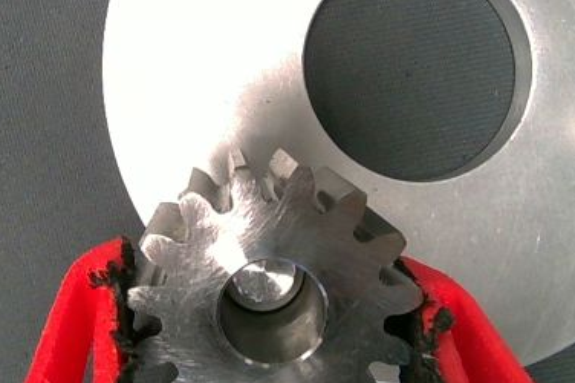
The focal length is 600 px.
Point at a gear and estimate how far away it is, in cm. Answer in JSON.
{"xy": [274, 290], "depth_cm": 8.6}
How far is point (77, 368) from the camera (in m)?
0.076
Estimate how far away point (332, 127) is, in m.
0.135
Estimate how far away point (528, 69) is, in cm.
13.1
